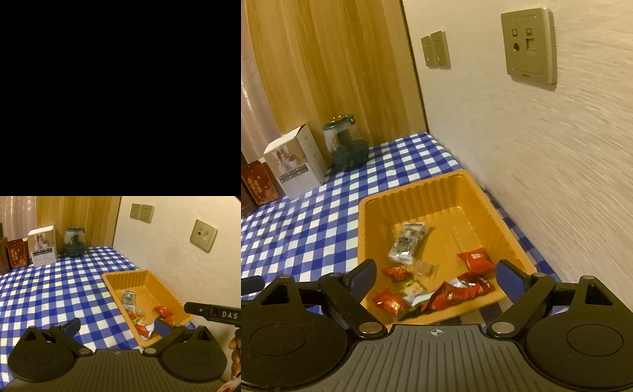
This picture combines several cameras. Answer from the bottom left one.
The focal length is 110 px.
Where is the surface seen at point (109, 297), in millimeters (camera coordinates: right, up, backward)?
(-27, -24, -396)

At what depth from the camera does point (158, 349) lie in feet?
0.20

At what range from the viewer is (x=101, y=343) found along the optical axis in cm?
26.6

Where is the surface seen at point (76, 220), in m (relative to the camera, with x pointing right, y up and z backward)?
(-0.241, 0.417, -0.542)

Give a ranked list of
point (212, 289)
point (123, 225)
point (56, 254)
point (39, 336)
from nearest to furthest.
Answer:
point (39, 336) → point (212, 289) → point (56, 254) → point (123, 225)

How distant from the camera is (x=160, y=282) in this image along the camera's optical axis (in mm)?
408

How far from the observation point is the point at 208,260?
0.26 m

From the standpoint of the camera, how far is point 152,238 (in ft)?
1.49

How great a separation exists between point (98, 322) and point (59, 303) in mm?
148

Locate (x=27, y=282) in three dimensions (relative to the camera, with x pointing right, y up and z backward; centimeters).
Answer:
(-40.0, 3.9, -38.3)

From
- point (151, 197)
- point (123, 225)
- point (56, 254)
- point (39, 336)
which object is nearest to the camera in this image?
point (39, 336)

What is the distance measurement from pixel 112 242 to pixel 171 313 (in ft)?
2.10

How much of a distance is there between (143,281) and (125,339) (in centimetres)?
26.8

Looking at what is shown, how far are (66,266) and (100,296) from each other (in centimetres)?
25.7

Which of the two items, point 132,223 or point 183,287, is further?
point 132,223

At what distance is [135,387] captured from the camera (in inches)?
1.36

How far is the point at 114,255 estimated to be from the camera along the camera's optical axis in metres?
0.67

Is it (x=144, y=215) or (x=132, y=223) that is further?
(x=132, y=223)

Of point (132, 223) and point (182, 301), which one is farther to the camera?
point (132, 223)

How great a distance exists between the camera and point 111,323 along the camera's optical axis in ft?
1.04

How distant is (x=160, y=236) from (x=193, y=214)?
0.604ft

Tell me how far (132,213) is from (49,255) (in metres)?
0.49

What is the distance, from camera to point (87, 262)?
557mm
